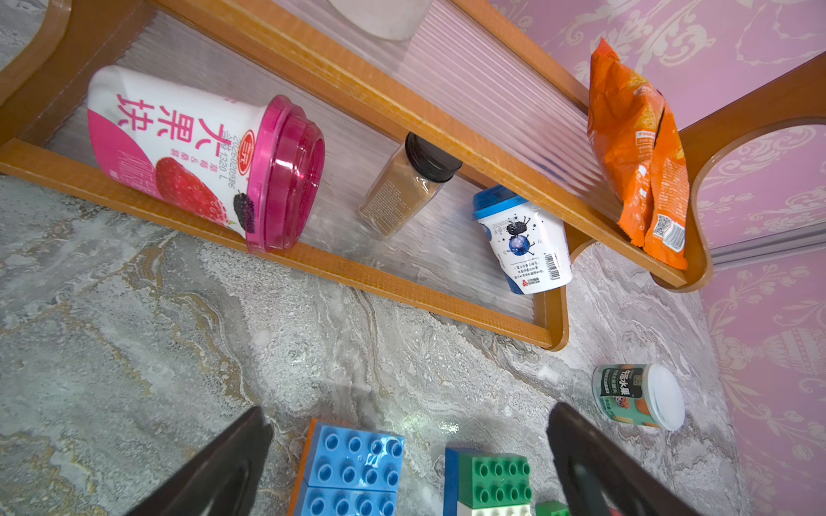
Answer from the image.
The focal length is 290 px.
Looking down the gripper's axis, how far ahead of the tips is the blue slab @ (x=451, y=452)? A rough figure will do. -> Counting only the direction the gripper points, the blue slab @ (x=451, y=452) is ahead of the jaw tips by 10 cm.
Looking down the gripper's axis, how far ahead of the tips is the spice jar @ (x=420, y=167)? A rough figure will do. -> Counting only the direction the gripper points, the spice jar @ (x=420, y=167) is ahead of the jaw tips by 14 cm.
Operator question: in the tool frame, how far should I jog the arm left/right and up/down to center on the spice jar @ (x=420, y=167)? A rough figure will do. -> The sideways and vertical offset from the gripper's axis to the spice jar @ (x=420, y=167) is 1 cm to the right and 5 cm up.
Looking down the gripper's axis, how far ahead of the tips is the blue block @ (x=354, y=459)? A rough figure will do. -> Counting only the direction the gripper points, the blue block @ (x=354, y=459) is ahead of the jaw tips by 5 cm.
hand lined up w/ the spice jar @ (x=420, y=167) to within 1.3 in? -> no
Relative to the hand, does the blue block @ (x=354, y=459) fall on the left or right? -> The lateral correction needed for the blue block @ (x=354, y=459) is to the left.
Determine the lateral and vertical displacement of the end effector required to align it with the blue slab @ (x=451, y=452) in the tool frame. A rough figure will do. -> The in-plane displacement from the gripper axis to the blue slab @ (x=451, y=452) amounts to 4 cm to the right and 18 cm down.
